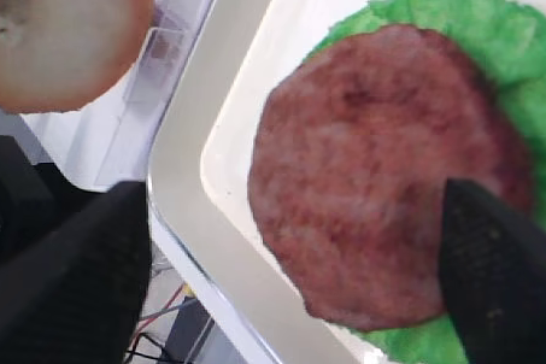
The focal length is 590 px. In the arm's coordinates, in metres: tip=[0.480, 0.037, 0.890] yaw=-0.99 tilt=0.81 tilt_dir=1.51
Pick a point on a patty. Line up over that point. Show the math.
Patty: pixel (376, 171)
Spot straight below the gripper: (411, 200)
Gap right in the image ≈ -0.011 m
Gap up in the image ≈ 0.007 m
Image right, in the arm's axes = (cos(yaw), sin(yaw)) = (cos(-0.99), sin(-0.99)) = (0.549, -0.836)
Image up, in the arm's axes = (-sin(yaw), cos(yaw)) = (0.836, 0.549)
Move = gap right × image right + gap up × image up = -0.011 × (0.549, -0.836) + 0.007 × (0.836, 0.549) = (0.000, 0.013) m
Goal = tip + move = (0.480, 0.037) + (0.000, 0.013) = (0.480, 0.050) m
Length of the move = √(0.000² + 0.013²) = 0.013 m
Lined up before the move (within 0.02 m)? 0.013 < 0.02, so yes
